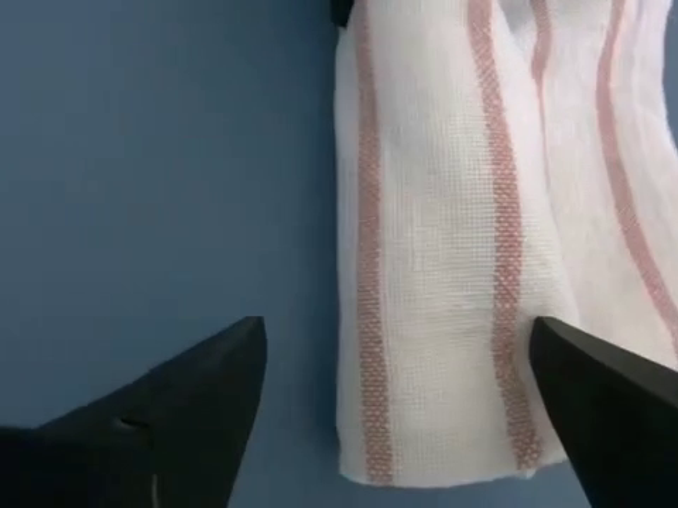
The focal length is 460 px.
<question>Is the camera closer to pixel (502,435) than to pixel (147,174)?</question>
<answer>yes</answer>
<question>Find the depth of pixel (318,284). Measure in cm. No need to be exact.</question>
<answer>14cm</answer>
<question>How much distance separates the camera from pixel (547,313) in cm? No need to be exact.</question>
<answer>11cm</answer>
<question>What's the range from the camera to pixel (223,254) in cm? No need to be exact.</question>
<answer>13cm</answer>
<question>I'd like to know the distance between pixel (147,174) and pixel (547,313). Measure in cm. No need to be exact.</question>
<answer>11cm</answer>
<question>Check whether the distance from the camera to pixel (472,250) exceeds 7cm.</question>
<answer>yes</answer>
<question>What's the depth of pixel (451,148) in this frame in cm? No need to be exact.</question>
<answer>11cm</answer>
